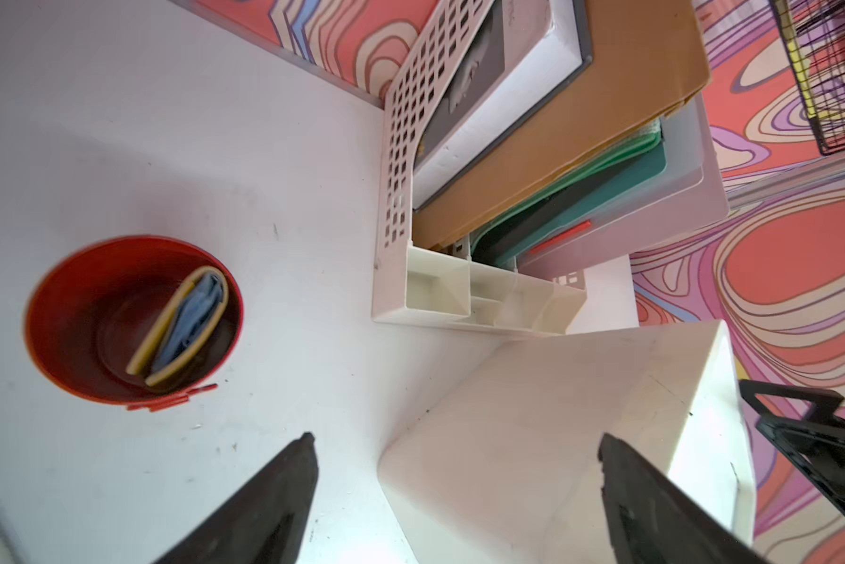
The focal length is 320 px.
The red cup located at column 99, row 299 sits 11.2 inches from the gripper's fingertips.
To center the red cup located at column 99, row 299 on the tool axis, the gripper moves 9.9 inches left and 1.0 inches down.
